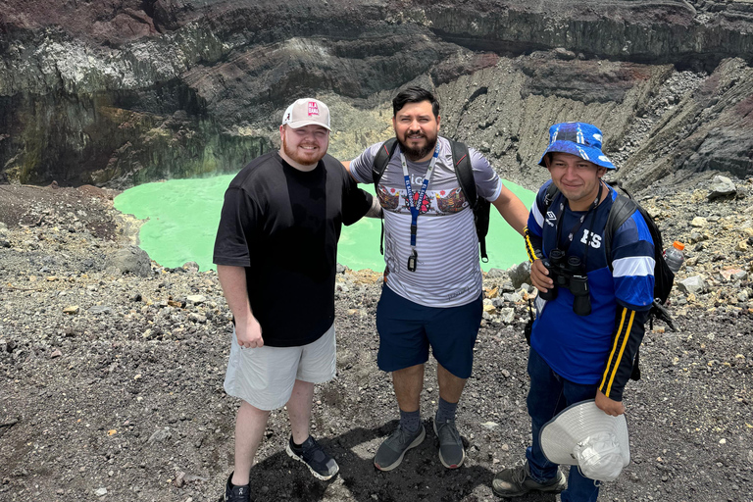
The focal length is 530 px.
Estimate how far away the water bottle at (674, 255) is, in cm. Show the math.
Endpoints: (675, 240), (675, 274)
Real span ~ 20.6 cm
Span in pixels = 274 - 240 = 34 px
Distance from the camera = focal length * real span / span in pixels = 530 * 20.6 / 34 = 321.1 cm
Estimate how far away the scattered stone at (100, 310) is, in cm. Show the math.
Endpoints: (88, 310), (111, 309)
Real span ~ 25.7 cm
Span in pixels = sqrt((111 - 88)**2 + (310 - 309)**2) = 23 px
Distance from the camera = focal length * real span / span in pixels = 530 * 25.7 / 23 = 592.2 cm
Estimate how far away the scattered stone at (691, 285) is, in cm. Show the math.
Endpoints: (678, 289), (704, 280)
Real span ~ 32.7 cm
Span in pixels = sqrt((704 - 678)**2 + (289 - 280)**2) = 28 px
Distance from the camera = focal length * real span / span in pixels = 530 * 32.7 / 28 = 619.0 cm
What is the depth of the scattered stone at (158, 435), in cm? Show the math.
Endpoints: (147, 441), (172, 433)
Real span ~ 19.4 cm
Span in pixels = sqrt((172 - 147)**2 + (441 - 433)**2) = 26 px
Distance from the camera = focal length * real span / span in pixels = 530 * 19.4 / 26 = 395.5 cm
